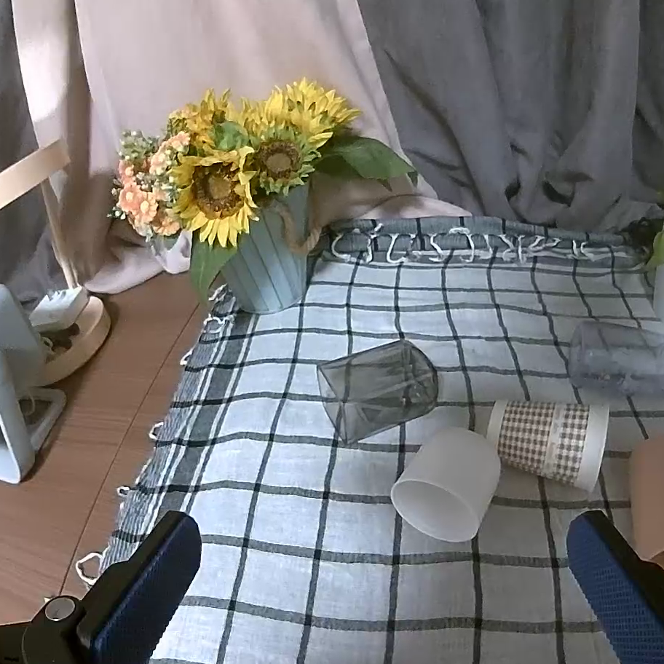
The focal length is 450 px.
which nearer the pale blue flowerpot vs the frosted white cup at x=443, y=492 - the frosted white cup
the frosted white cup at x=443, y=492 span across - 63 millimeters
